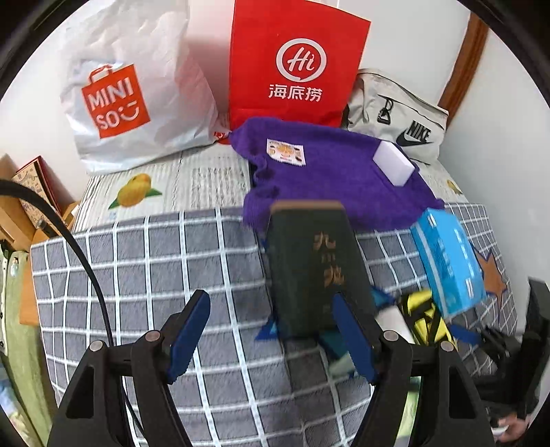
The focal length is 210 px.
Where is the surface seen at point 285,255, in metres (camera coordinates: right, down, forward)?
(0.011, 0.014, 0.170)

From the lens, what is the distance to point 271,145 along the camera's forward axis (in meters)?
0.32

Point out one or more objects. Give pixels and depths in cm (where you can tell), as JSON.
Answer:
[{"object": "purple towel", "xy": [330, 171], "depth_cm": 32.4}, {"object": "dark green box", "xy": [309, 261], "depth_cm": 16.8}, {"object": "beige Nike pouch", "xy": [402, 120], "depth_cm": 34.5}, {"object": "red paper bag", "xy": [292, 65], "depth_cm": 25.5}, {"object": "black cable", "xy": [86, 261]}, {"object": "white sponge block", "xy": [395, 164], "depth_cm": 32.4}]

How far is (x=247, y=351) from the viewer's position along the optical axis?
0.581 ft

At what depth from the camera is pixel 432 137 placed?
1.232 feet

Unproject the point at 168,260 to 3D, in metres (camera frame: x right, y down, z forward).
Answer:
(-0.110, 0.023, 0.205)

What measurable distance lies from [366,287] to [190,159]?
1.004 ft

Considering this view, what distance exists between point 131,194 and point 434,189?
0.60 meters

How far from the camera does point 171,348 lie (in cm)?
6.5

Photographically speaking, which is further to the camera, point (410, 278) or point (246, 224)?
point (410, 278)

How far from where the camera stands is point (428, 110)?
13.47 inches

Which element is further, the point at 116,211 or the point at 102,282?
the point at 116,211

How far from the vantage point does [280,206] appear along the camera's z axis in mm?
195

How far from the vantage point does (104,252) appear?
0.620ft

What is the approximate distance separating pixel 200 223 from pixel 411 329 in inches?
10.20

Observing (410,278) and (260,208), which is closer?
(260,208)

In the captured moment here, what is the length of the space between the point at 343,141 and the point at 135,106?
361mm

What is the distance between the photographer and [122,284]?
0.605 ft
